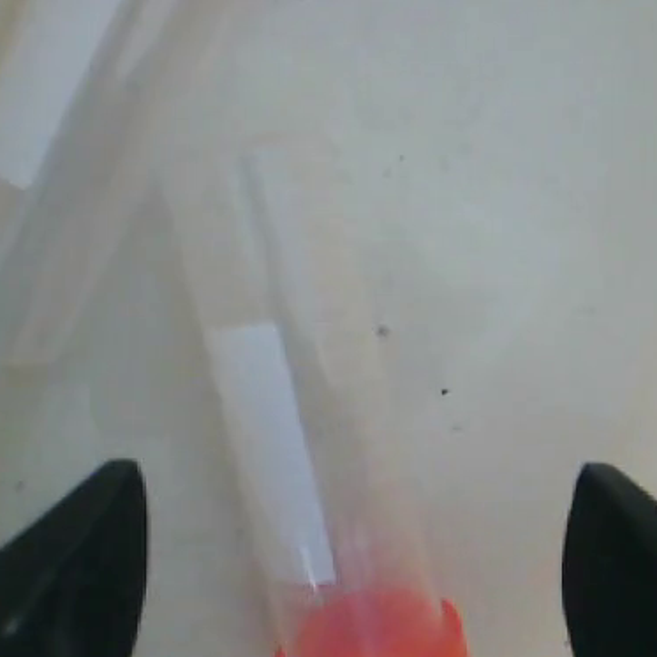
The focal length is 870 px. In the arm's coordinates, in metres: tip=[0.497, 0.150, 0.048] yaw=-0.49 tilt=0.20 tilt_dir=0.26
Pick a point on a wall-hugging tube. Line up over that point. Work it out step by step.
Wall-hugging tube: pixel (381, 613)
Going straight down, the gripper lands at: (334, 429)
Offset right in the picture: about 0.009 m
Offset up in the picture: about -0.034 m
Picture right, in the arm's axes = (cos(yaw), sin(yaw)) = (cos(-0.49), sin(-0.49)) = (0.882, -0.471)
Picture up, in the arm's axes = (-sin(yaw), cos(yaw)) = (0.471, 0.882)
Move = offset right * picture right + offset up * picture up = 0.009 * (0.882, -0.471) + (-0.034) * (0.471, 0.882) = (-0.008, -0.034) m
Goal = tip + move = (0.497, 0.150) + (-0.008, -0.034) = (0.489, 0.116) m
Length of the move = sqrt((-0.008)^2 + (-0.034)^2) = 0.035 m
Already lined up (within 0.02 m)? 0.035 >= 0.02, so no
